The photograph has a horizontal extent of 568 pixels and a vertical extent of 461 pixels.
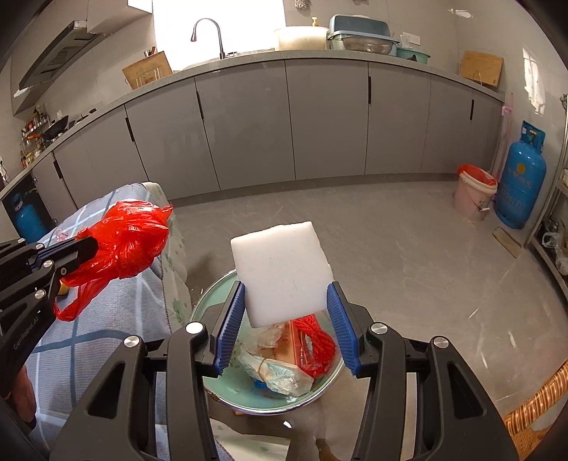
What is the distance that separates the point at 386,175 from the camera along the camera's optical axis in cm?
118.6

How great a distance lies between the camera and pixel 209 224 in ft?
3.613

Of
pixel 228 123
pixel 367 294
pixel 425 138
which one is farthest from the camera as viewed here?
pixel 425 138

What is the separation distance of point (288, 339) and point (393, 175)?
118.3cm

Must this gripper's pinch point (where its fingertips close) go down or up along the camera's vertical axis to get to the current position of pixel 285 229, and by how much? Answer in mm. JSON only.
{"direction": "up", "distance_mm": 38}

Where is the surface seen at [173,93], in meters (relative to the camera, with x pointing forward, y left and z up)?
(0.795, 0.538, 0.672)

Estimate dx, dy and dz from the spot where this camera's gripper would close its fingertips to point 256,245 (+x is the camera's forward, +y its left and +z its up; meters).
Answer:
(0.000, 0.018, 0.029)

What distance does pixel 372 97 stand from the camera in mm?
879

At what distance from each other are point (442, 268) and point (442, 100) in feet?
3.159

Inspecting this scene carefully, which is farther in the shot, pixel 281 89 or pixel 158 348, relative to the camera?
pixel 281 89

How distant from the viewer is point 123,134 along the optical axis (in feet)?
2.861

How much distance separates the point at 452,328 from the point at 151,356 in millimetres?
846

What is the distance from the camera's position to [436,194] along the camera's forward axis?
3.672 ft

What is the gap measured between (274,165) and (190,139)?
464mm

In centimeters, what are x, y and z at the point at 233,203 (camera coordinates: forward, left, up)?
(121.4, 28.9, 17.0)

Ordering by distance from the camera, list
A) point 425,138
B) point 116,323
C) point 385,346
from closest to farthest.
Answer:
point 385,346, point 116,323, point 425,138

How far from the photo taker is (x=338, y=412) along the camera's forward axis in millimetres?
425

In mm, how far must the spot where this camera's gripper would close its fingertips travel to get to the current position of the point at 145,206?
117

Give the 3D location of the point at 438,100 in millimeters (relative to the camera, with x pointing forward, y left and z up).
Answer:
(849, -885, 765)

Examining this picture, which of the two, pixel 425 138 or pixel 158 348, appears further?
pixel 425 138

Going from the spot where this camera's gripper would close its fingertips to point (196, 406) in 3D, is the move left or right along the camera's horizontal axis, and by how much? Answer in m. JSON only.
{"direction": "left", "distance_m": 0.024}

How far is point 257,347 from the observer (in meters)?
0.308

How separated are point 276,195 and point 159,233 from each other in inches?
43.88

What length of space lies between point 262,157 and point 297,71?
18.89 inches

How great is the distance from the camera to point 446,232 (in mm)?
881

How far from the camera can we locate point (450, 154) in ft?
3.535
